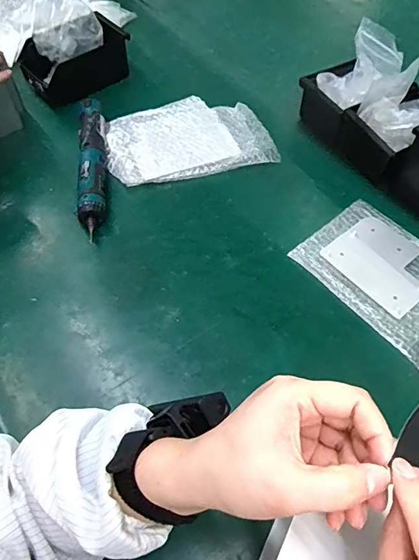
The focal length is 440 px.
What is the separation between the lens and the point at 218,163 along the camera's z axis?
68.7 cm

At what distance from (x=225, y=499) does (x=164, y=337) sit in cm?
30.7

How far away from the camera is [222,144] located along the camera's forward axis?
0.710m

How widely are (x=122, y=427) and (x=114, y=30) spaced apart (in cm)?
70.7

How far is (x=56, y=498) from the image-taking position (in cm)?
30.8

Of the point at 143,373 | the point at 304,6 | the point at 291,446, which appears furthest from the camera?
the point at 304,6

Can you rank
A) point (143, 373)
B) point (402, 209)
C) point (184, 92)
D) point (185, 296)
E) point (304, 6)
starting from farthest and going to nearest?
point (304, 6) > point (184, 92) > point (402, 209) > point (185, 296) > point (143, 373)

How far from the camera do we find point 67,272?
0.587m

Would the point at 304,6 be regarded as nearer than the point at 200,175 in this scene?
No

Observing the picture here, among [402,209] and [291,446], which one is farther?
[402,209]

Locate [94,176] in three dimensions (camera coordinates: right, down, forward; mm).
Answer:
(-168, -150, 640)

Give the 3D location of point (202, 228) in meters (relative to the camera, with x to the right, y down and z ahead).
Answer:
(-0.009, -0.073, 0.624)

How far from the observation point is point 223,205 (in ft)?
2.114

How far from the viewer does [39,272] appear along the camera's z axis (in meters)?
0.585

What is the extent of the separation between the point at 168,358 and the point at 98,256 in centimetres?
18.7

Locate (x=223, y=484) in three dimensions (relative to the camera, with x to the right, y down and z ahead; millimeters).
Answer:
(7, 111, 237)

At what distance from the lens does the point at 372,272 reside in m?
0.583

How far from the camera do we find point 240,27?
0.915 m

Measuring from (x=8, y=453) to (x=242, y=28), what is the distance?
0.894m

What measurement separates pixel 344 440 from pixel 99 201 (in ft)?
1.567

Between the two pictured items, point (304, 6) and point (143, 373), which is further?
point (304, 6)

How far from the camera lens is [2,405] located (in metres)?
0.481
